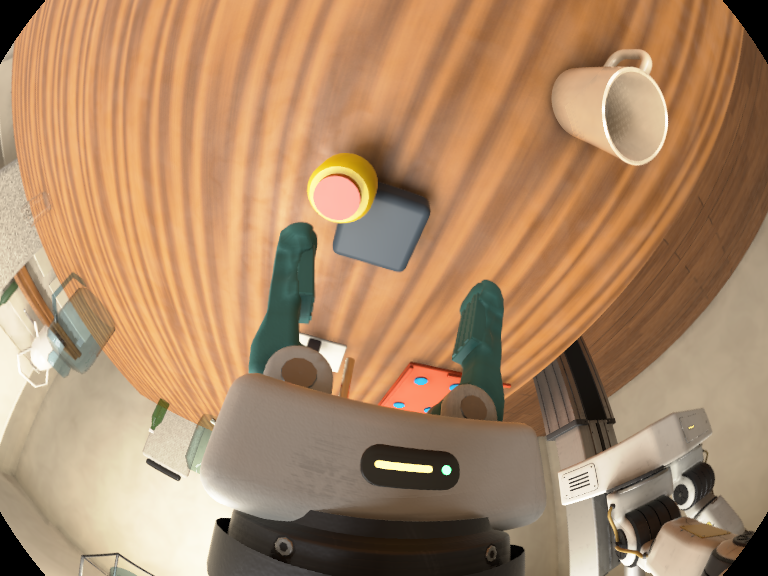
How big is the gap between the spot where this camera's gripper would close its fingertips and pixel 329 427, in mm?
89

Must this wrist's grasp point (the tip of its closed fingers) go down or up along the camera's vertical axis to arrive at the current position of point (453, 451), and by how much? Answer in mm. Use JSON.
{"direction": "down", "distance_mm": 41}

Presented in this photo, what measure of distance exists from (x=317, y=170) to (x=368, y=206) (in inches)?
2.12

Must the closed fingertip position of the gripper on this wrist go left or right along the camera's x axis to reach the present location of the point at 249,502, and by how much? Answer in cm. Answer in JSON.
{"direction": "left", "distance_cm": 2.6}

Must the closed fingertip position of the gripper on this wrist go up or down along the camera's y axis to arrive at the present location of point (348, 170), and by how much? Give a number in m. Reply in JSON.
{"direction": "up", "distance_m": 0.086}

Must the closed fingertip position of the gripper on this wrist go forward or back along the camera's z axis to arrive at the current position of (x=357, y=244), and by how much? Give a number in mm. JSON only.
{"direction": "forward", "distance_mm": 164}

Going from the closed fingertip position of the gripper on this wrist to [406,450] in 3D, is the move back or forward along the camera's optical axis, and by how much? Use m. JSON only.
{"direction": "back", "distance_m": 0.081}

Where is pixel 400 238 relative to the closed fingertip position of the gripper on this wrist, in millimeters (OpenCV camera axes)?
(12, -43, 154)

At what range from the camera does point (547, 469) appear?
2.681 m

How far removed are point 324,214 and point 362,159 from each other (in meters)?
0.061

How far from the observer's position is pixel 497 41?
0.531ft

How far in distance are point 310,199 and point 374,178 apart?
0.059 meters

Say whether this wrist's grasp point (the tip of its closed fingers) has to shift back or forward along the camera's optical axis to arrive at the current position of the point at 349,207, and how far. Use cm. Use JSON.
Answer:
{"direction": "forward", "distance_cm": 9.1}

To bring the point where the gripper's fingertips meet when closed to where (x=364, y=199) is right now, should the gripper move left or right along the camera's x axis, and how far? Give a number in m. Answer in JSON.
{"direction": "left", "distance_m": 0.022}

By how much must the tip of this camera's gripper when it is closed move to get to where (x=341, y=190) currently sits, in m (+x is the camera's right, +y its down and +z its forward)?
(-0.039, -0.070, 0.081)

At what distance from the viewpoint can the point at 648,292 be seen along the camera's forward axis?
49.44 inches

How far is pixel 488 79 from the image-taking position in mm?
191

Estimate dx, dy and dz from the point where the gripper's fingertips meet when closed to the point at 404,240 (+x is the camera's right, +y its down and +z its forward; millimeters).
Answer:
(16, -41, 156)

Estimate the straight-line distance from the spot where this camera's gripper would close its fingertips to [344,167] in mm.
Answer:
122

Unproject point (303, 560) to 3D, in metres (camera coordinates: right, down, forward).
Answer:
(-0.011, 0.037, 0.022)
